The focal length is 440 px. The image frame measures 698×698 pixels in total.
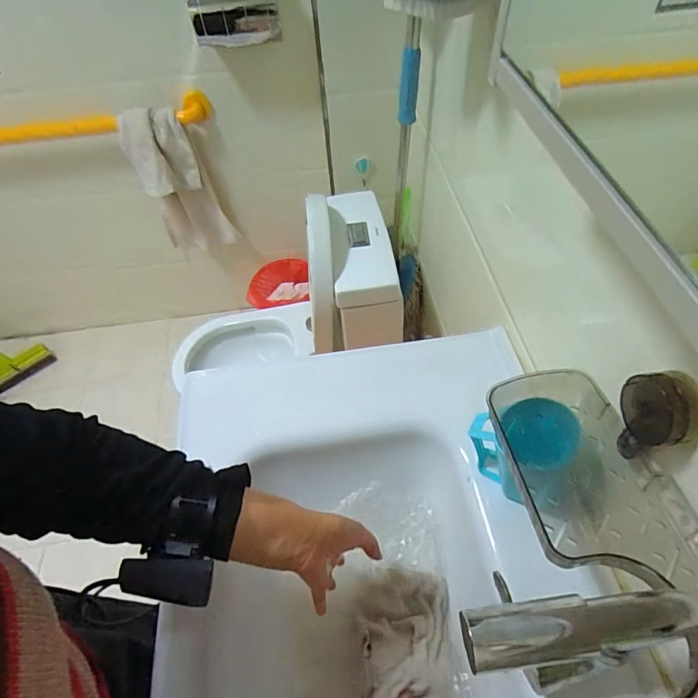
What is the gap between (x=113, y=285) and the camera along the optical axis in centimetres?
183.3

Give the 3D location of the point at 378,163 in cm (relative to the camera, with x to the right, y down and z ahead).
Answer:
(8.6, -52.6, 129.0)

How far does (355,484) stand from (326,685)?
0.232m

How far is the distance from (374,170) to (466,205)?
33.5 centimetres

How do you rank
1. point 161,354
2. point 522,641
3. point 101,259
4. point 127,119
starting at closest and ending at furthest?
point 522,641 < point 127,119 < point 101,259 < point 161,354

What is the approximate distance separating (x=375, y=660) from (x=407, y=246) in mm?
1024

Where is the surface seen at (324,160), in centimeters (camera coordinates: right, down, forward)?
(-7.7, -60.7, 147.4)

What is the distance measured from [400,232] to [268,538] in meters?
1.034

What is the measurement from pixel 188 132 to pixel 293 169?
324 millimetres

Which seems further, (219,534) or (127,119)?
(127,119)

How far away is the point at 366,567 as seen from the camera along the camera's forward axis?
1.866ft

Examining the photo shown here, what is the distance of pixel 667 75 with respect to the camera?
66.37 inches

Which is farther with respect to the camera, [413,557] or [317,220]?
[317,220]

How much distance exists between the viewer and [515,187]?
1000 millimetres

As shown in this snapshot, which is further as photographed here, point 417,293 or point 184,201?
point 184,201

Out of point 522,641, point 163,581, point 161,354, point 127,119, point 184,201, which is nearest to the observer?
point 522,641

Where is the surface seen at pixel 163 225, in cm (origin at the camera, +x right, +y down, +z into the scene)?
(-62.1, -41.1, 152.7)

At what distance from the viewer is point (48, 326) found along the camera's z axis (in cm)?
194.1

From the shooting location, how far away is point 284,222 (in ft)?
5.426

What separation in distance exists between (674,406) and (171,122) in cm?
134.0

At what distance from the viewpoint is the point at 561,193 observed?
973 millimetres

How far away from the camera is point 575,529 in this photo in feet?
1.165

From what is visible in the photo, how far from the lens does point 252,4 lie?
1093 mm
